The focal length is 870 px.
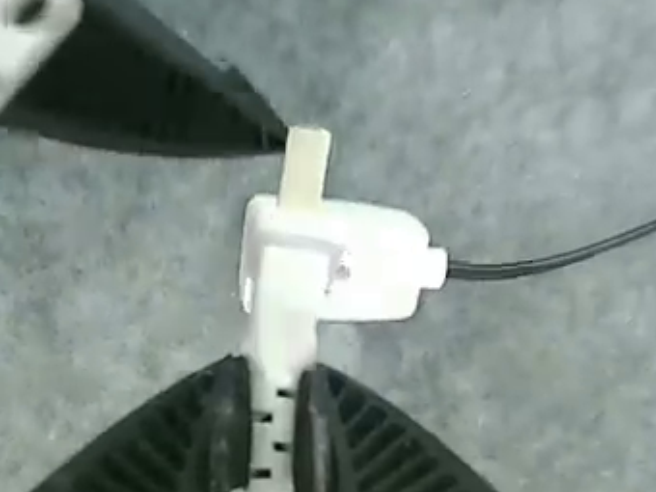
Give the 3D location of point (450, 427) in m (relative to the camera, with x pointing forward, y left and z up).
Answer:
(0.279, -0.039, -0.058)

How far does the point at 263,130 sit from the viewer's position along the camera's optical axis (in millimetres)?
141

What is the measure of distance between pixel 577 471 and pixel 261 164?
0.152m

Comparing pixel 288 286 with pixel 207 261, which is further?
pixel 207 261

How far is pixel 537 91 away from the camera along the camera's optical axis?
0.821 ft

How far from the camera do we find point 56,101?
11.5 cm

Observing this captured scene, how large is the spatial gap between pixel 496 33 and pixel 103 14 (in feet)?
0.509

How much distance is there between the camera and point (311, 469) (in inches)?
4.75

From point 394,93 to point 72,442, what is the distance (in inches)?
5.45

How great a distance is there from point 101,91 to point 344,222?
0.142ft

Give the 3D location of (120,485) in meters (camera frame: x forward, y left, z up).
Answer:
(0.101, 0.024, -0.028)

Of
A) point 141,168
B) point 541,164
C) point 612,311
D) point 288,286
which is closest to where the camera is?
point 288,286

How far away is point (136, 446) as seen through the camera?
108 millimetres

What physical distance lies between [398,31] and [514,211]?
0.065m

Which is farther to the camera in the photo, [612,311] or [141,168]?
[612,311]

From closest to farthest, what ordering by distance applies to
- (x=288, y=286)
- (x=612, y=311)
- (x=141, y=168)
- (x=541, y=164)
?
(x=288, y=286), (x=141, y=168), (x=541, y=164), (x=612, y=311)

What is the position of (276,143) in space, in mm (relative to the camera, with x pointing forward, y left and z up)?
(144, 8, 17)

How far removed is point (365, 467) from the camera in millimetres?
108

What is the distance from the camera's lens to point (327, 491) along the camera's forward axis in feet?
0.378

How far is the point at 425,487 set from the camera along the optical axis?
104 mm

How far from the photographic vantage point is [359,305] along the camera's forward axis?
0.151 m

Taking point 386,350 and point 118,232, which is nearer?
point 118,232

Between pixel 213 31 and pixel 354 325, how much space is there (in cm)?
9.5
